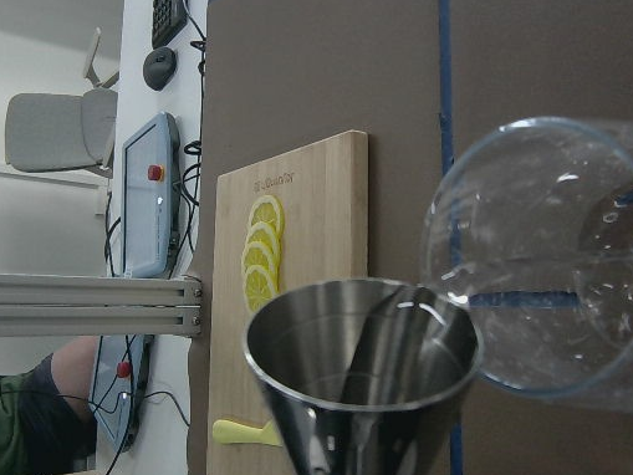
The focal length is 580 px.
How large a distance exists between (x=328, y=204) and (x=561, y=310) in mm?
316

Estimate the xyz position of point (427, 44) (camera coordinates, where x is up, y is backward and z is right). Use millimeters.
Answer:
(146, -432, 83)

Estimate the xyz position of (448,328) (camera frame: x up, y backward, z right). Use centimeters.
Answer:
(-2.5, -16.3, 3.7)

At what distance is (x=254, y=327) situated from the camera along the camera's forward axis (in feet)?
0.55

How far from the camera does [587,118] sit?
1.076 feet

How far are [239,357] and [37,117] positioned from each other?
1792 millimetres

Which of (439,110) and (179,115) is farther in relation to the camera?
(179,115)

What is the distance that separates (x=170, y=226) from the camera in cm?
100.8

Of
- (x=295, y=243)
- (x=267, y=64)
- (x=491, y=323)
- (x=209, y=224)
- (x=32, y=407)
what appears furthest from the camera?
(x=32, y=407)

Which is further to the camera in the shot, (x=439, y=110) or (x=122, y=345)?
(x=122, y=345)

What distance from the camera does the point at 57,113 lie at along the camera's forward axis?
6.823 feet

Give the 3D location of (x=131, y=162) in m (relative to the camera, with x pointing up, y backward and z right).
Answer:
(0.155, -1.183, -0.381)

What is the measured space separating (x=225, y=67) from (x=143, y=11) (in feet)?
2.37

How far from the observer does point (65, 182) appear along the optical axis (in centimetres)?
251.7

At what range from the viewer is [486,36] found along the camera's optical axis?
15.31 inches

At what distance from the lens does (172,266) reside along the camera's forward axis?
101.5 cm

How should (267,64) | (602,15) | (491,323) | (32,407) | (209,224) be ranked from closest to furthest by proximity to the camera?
1. (491,323)
2. (602,15)
3. (267,64)
4. (209,224)
5. (32,407)

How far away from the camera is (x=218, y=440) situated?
595 mm

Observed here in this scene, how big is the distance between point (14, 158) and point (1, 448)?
0.92 metres

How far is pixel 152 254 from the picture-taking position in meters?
1.04

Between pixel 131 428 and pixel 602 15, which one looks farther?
pixel 131 428

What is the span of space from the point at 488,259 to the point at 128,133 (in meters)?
1.25

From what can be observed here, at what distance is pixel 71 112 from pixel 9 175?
509mm
